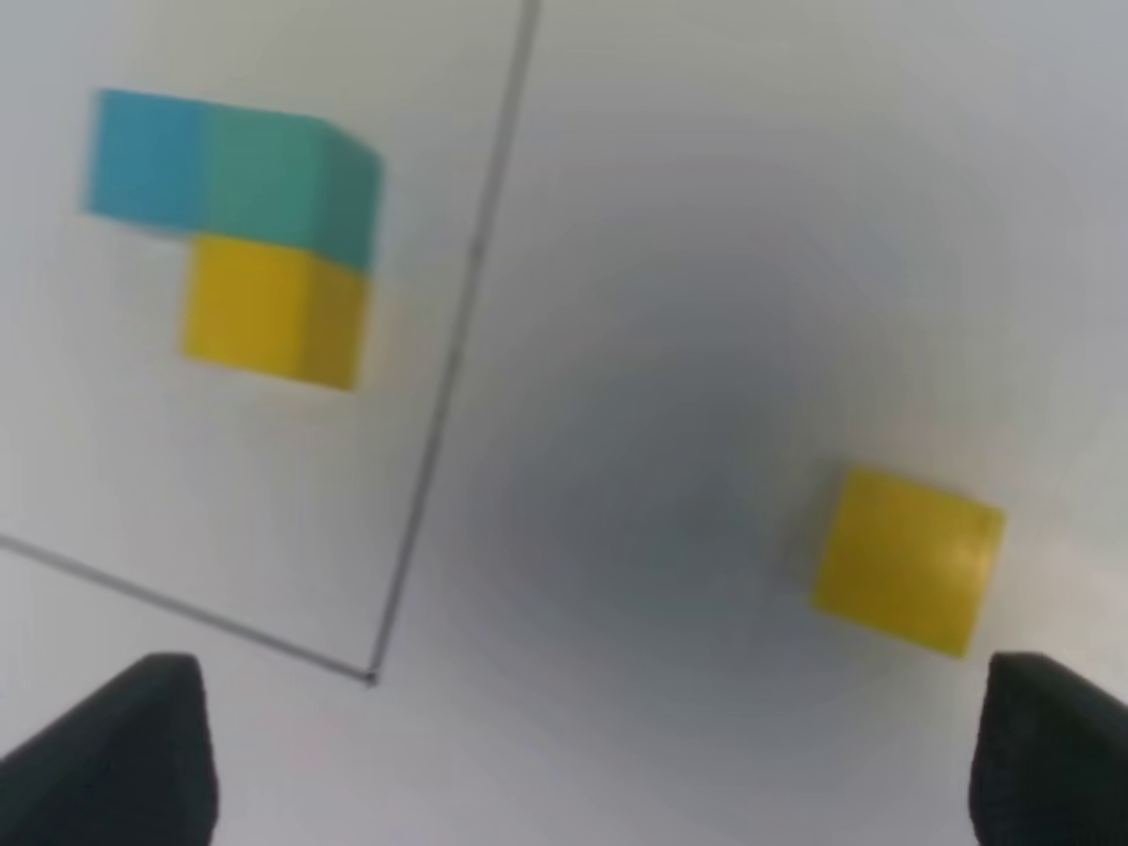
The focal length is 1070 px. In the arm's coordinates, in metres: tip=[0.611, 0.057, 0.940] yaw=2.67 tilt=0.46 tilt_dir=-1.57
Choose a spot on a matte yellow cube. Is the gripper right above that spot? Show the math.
Matte yellow cube: at (913, 547)
Spot straight below the gripper: (729, 533)
Offset right in the image ~ 0.048 m
Offset up in the image ~ 0.000 m
Image right, in the arm's axes = (cos(yaw), sin(yaw)) = (cos(2.67), sin(2.67)) = (-0.891, 0.454)
Image up, in the arm's axes = (-sin(yaw), cos(yaw)) = (-0.454, -0.891)
Move = offset right * image right + offset up * image up = 0.048 * (-0.891, 0.454) + 0.000 * (-0.454, -0.891) = (-0.043, 0.022) m
Target = tip + move = (0.611, 0.057) + (-0.043, 0.022) = (0.568, 0.079) m
Length of the move = sqrt((-0.043)**2 + 0.022**2) = 0.048 m
Lined up (within 0.02 m)? 0.048 >= 0.02, so no
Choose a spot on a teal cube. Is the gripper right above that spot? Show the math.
Teal cube: at (291, 184)
Spot straight below the gripper: (729, 533)
Offset right in the image ~ -0.121 m
Offset up in the image ~ 0.101 m
Image right, in the arm's axes = (cos(yaw), sin(yaw)) = (cos(2.67), sin(2.67)) = (-0.891, 0.454)
Image up, in the arm's axes = (-sin(yaw), cos(yaw)) = (-0.454, -0.891)
Move = offset right * image right + offset up * image up = -0.121 * (-0.891, 0.454) + 0.101 * (-0.454, -0.891) = (0.062, -0.145) m
Target = tip + move = (0.611, 0.057) + (0.062, -0.145) = (0.673, -0.088) m
Length of the move = sqrt(0.062**2 + (-0.145)**2) = 0.158 m
Lined up (within 0.02 m)? 0.158 >= 0.02, so no
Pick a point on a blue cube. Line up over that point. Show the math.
Blue cube: at (147, 175)
Spot straight below the gripper: (729, 533)
Offset right in the image ~ -0.165 m
Offset up in the image ~ 0.105 m
Image right, in the arm's axes = (cos(yaw), sin(yaw)) = (cos(2.67), sin(2.67)) = (-0.891, 0.454)
Image up, in the arm's axes = (-sin(yaw), cos(yaw)) = (-0.454, -0.891)
Move = offset right * image right + offset up * image up = -0.165 * (-0.891, 0.454) + 0.105 * (-0.454, -0.891) = (0.099, -0.168) m
Target = tip + move = (0.611, 0.057) + (0.099, -0.168) = (0.710, -0.111) m
Length of the move = sqrt(0.099**2 + (-0.168)**2) = 0.195 m
Lined up before the move (within 0.02 m)? 0.195 >= 0.02, so no
